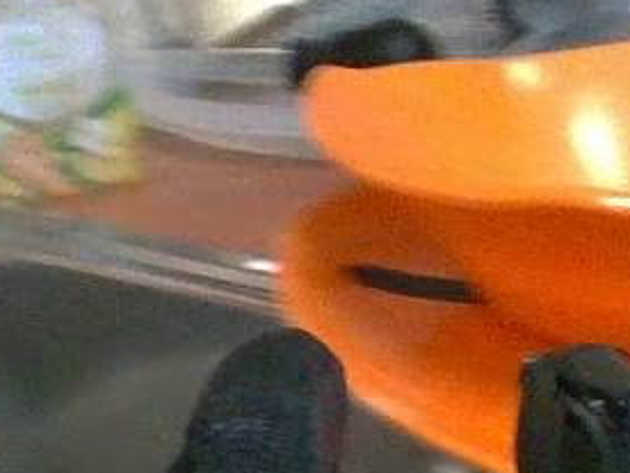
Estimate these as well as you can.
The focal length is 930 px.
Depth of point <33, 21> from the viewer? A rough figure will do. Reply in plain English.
It's 41 cm away.
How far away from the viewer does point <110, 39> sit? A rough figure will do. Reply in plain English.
Maybe 44 cm.
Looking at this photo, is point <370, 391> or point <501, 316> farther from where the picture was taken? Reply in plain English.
Probably point <501, 316>.
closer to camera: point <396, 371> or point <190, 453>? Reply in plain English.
Point <190, 453>, it seems.
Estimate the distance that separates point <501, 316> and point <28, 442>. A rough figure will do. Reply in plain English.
Around 24 cm.
